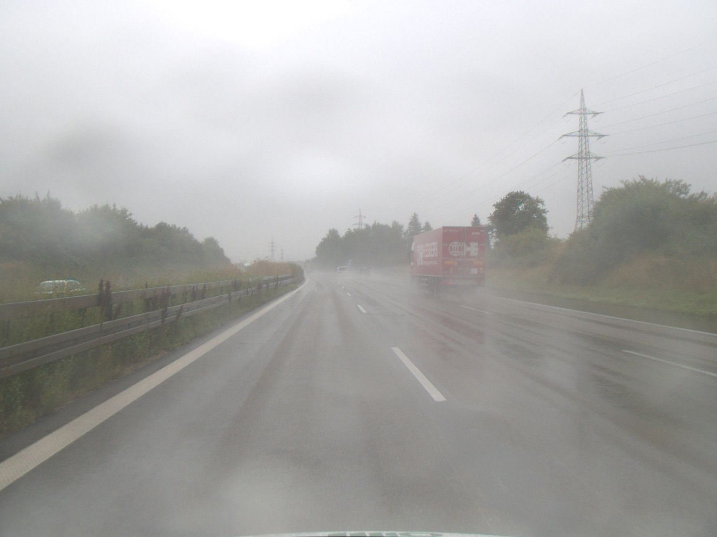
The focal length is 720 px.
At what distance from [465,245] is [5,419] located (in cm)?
3708

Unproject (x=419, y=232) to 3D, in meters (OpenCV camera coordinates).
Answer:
(3.58, -2.05, 42.90)

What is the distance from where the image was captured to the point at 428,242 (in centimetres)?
4278

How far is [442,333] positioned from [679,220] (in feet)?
48.7

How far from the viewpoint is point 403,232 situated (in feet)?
140

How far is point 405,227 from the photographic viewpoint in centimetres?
4301

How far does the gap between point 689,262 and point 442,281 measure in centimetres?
1334

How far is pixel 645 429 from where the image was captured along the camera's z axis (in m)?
7.16

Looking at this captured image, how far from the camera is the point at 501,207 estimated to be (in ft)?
139

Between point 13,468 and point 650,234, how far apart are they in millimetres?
44507

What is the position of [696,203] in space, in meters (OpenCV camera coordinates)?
(18.98, -3.47, 40.93)

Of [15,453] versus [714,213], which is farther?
[714,213]

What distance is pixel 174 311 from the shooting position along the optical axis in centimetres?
1553

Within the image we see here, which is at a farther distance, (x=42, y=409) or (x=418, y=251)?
(x=418, y=251)

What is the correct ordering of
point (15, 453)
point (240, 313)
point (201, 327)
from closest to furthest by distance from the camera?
point (15, 453), point (201, 327), point (240, 313)

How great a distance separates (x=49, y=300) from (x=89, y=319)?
41.6 inches

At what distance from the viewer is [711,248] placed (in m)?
36.3

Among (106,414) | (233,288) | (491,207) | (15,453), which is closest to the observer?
(15,453)

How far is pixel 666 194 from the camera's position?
45.3 meters

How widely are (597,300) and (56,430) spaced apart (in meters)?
33.2

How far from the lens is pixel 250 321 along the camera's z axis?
2186cm

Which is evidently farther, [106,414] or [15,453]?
[106,414]

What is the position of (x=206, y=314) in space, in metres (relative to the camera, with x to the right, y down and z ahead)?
(-3.74, 1.07, 17.73)
